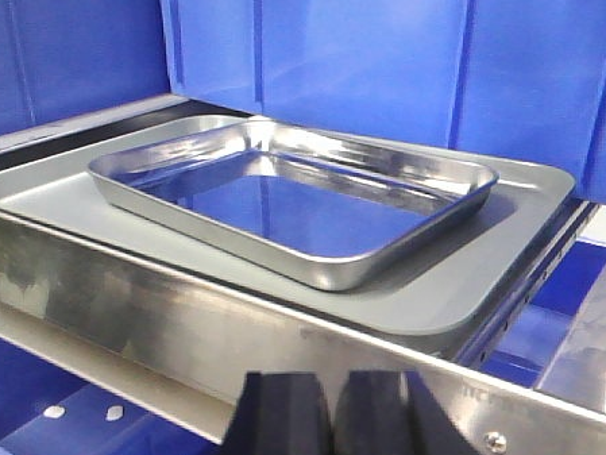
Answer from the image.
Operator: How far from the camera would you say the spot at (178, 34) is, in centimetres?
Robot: Roughly 64.7 cm.
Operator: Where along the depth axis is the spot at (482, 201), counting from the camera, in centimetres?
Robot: Roughly 42.0 cm.
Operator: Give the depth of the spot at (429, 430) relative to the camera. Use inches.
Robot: Roughly 3.7 in.
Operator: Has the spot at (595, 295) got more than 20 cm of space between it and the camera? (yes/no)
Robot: Yes.
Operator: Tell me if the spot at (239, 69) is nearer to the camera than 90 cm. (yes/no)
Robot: Yes.
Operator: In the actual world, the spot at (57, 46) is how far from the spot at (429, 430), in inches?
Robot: Roughly 23.1 in.
